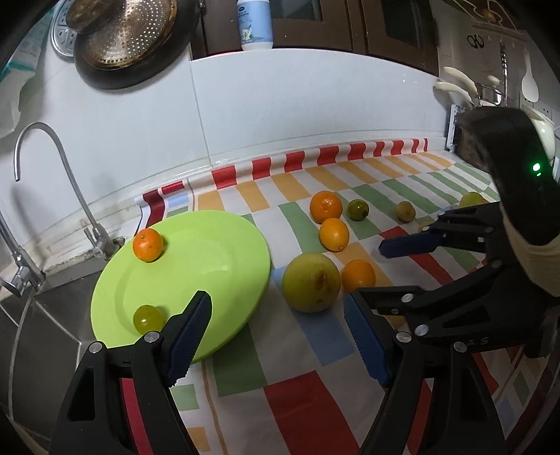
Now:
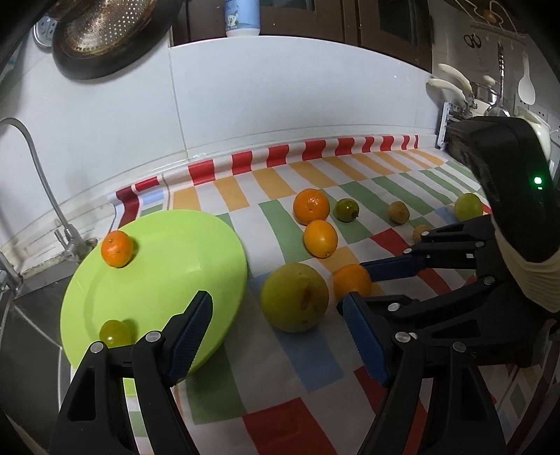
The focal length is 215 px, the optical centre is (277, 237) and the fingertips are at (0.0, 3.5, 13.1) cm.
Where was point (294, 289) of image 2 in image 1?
[310, 273]
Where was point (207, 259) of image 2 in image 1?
[233, 253]
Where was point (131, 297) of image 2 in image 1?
[161, 287]
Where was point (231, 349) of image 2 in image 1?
[255, 328]
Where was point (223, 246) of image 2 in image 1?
[247, 242]
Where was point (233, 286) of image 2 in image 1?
[257, 275]
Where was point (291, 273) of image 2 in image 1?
[307, 260]
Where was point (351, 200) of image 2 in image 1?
[362, 201]
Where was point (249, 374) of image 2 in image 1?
[271, 350]
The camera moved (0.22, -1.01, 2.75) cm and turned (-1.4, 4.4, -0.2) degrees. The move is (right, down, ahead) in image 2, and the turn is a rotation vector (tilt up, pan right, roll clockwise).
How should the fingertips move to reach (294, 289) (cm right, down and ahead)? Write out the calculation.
In image 1: (310, 273)
Lens distortion: small
With the camera's turn undone = (310, 273) rotated by (1.4, -4.4, 0.2) degrees = (293, 267)
Parallax in y = 267 - 289 = -22 px
Pixels from centre = 267 - 237 = 30 px
Depth = (focal length * move down - pixels from centre * move ahead) / parallax = (215 * (-1.01) - 30 * 2.75) / (-22) = (-217.15 - 82.5) / (-22) = -299.65 / (-22) = 13.6 cm
Right of the camera = (x - centre x) * depth / focal length = (294 - 277) * 13.6 / 215 = 1.1 cm
Down from the camera = (y - centre y) * depth / focal length = (289 - 237) * 13.6 / 215 = 3.3 cm
Offset = (right, down, depth) - fingertips = (1.1, 3.3, 13.6) - (0.0, 3.5, 13.1) = (1.1, -0.2, 0.5) cm
Between the fingers? maybe
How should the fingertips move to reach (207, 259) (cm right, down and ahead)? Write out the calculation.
In image 1: (233, 253)
Lens distortion: too large to triangulate
Estimated depth: about 20.0 cm
Right of the camera: about -6.8 cm
Down from the camera: about 2.1 cm
Offset = (right, down, depth) - fingertips = (-6.8, 2.1, 20.0) - (0.0, 3.5, 13.1) = (-6.8, -1.4, 6.9) cm
Between the fingers? no
